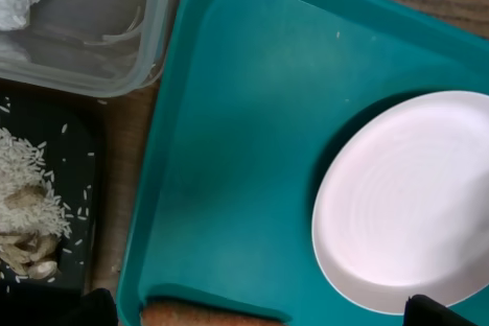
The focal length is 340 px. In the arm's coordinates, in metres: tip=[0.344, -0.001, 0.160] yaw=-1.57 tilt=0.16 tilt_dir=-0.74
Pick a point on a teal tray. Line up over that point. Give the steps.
Teal tray: at (288, 67)
Where the gripper would land: (236, 159)
Error right in the image: about 0.037 m
Error up in the image: about 0.064 m
Image right, in the arm's axes = (cos(yaw), sin(yaw)) = (cos(-1.57), sin(-1.57)) = (0.001, -1.000)
Image up, in the arm's axes = (-sin(yaw), cos(yaw)) = (1.000, 0.001)
Move = error right * image right + error up * image up = 0.037 * (0.001, -1.000) + 0.064 * (1.000, 0.001) = (0.064, -0.037) m
Goal = tip + move = (0.344, -0.001) + (0.064, -0.037) = (0.408, -0.038) m
Distance to move = sqrt(0.064^2 + (-0.037)^2) = 0.074 m
Lined up already (within 0.02 m)? 0.074 >= 0.02, so no
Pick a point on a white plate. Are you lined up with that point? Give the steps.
White plate: at (428, 208)
Where the gripper would land: (236, 159)
Error right in the image: about 0.157 m
Error up in the image: about -0.045 m
Image right, in the arm's axes = (cos(yaw), sin(yaw)) = (cos(-1.57), sin(-1.57)) = (0.001, -1.000)
Image up, in the arm's axes = (-sin(yaw), cos(yaw)) = (1.000, 0.001)
Move = error right * image right + error up * image up = 0.157 * (0.001, -1.000) + (-0.045) * (1.000, 0.001) = (-0.045, -0.157) m
Goal = tip + move = (0.344, -0.001) + (-0.045, -0.157) = (0.299, -0.158) m
Distance to move = sqrt((-0.045)^2 + (-0.157)^2) = 0.163 m
Lined up (within 0.02 m)? 0.163 >= 0.02, so no
